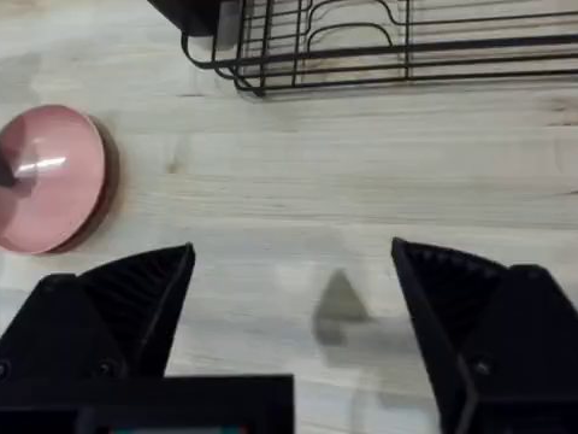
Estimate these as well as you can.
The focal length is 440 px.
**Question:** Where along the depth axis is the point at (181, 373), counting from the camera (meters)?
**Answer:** About 0.433 meters.

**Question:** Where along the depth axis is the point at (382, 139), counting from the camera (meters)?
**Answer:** About 0.424 meters.

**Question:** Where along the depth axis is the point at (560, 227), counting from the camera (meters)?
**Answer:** About 0.370 meters.

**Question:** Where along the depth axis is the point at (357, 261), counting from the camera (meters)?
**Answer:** About 0.409 meters.

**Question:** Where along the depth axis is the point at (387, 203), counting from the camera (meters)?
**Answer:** About 0.411 meters.

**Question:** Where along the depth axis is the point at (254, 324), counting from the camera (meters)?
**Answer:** About 0.422 meters.

